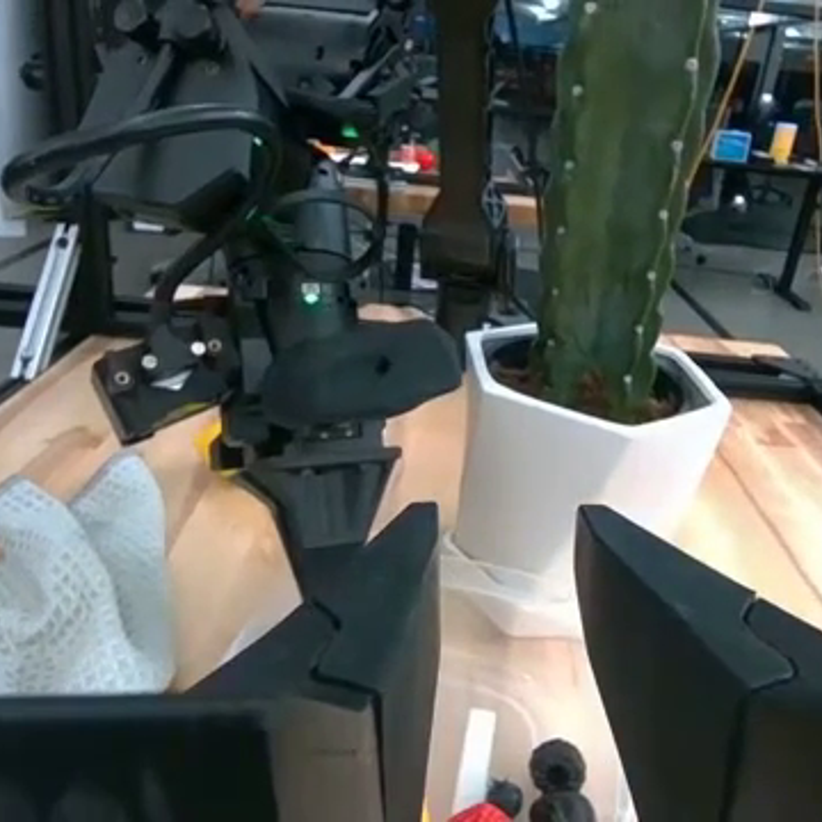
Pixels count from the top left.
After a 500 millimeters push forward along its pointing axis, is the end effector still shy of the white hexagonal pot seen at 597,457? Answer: No
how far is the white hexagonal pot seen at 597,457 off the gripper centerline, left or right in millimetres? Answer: 57 millimeters to the right
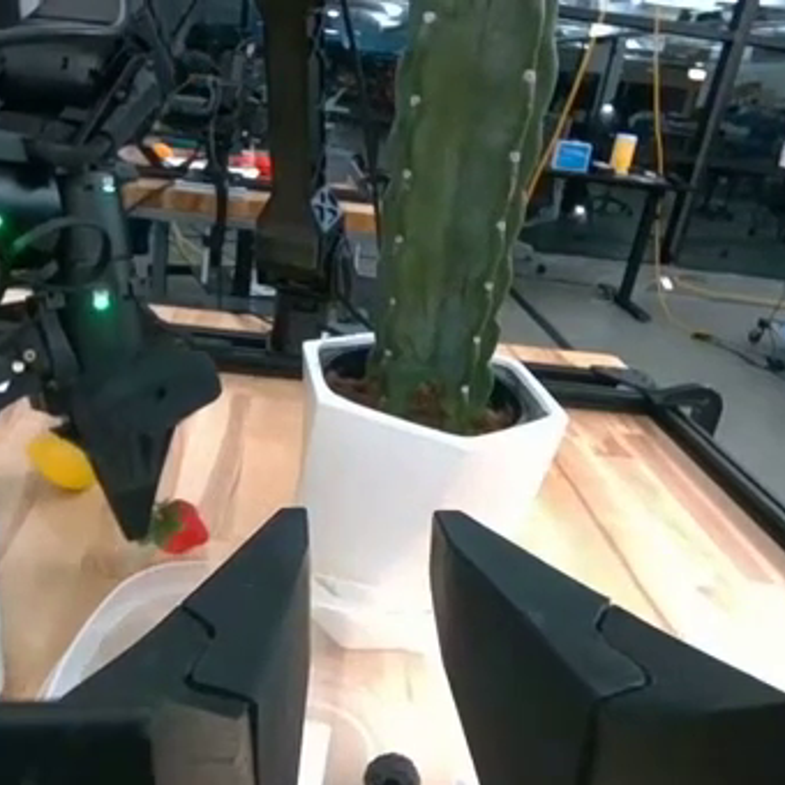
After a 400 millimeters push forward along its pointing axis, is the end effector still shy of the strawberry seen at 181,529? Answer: No
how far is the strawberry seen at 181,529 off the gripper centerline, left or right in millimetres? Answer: 91 millimeters to the left
